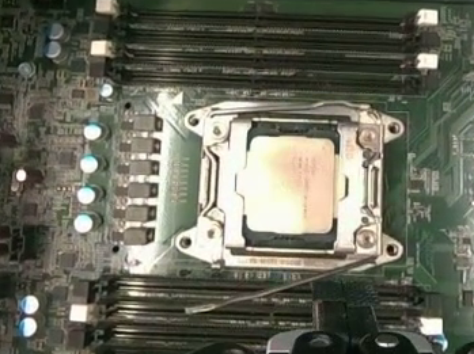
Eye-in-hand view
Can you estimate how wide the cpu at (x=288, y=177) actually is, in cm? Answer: 4.5 cm
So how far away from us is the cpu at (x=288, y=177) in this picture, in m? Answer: 0.246 m
